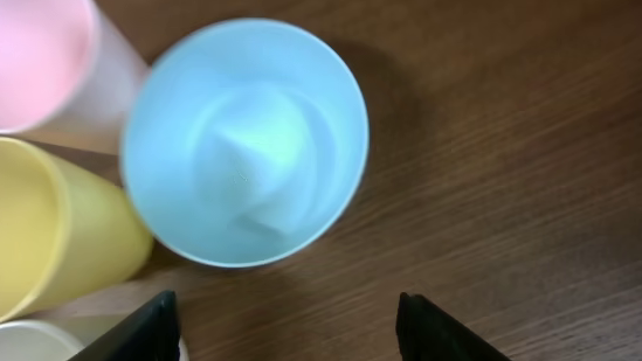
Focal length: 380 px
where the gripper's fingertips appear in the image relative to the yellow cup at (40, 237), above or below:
Below
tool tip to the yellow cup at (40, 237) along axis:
0.094 meters
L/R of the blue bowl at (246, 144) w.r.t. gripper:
Left
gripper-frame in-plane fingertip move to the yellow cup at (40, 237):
Left by 0.138 meters; down by 0.044 meters
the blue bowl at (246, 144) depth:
0.225 meters
